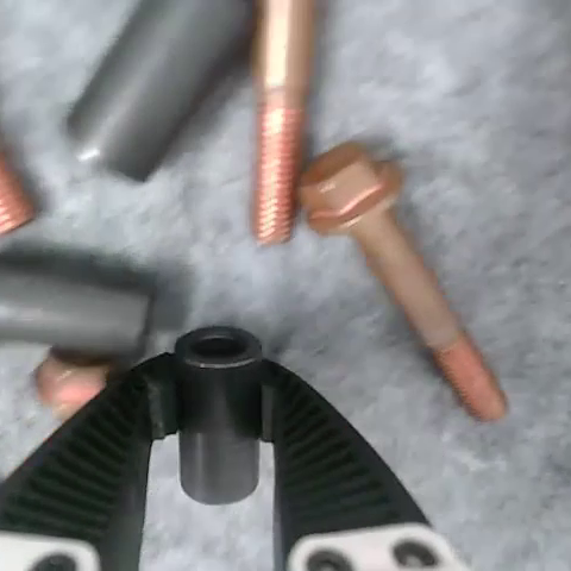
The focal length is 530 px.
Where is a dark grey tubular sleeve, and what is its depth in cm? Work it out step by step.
Position in the image: (176, 44)
Opposite edges: (113, 45), (197, 101)
Apparent size = sqrt((197 - 113)^2 + (101 - 45)^2) = 101 px
True size ≈ 1.6 cm
Depth = focal length * true size / apparent size = 530 * 1.6 / 101 = 8.4 cm
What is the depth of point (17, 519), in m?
0.08
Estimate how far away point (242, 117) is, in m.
0.10
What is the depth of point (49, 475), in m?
0.09
